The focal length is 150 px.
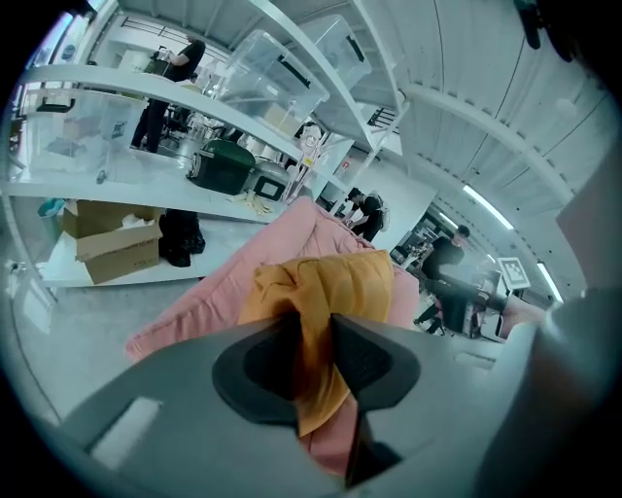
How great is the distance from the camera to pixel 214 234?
102.4 centimetres

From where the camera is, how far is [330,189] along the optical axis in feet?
16.484

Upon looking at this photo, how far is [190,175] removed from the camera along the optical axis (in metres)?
0.582

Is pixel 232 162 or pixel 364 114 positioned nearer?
pixel 232 162

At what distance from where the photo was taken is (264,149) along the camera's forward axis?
2.863 metres

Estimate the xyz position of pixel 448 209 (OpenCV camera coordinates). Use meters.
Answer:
(4.509, -1.181, 3.796)

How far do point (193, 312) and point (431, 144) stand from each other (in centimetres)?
385.0

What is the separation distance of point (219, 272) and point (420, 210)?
502.3 cm

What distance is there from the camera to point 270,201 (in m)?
1.039

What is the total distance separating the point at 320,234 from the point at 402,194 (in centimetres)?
462.4

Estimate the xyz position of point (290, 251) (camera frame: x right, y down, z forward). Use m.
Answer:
(-0.083, 0.023, 0.518)

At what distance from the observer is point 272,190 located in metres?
1.020

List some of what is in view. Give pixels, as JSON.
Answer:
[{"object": "orange cloth", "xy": [330, 288]}]

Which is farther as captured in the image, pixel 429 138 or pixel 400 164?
pixel 400 164

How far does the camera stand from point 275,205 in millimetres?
1044

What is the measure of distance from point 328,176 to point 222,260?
3.059 ft

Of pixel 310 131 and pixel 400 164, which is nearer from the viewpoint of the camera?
pixel 310 131

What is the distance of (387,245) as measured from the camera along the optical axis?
172.41 inches
